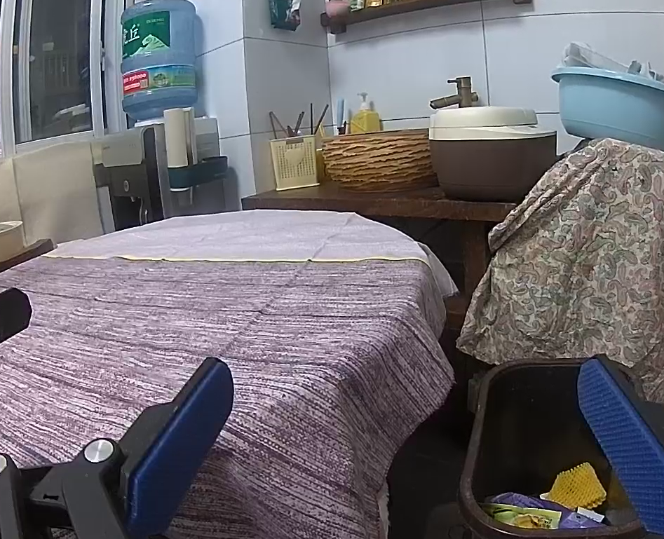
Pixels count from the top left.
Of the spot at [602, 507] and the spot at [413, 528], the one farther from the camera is the spot at [413, 528].
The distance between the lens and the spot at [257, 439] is 269 mm.
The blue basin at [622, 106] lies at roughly 633 mm from the camera.
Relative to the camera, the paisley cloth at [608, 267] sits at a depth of 677 mm.
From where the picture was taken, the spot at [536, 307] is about 772 mm away.
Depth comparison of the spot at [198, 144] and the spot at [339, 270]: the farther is the spot at [198, 144].
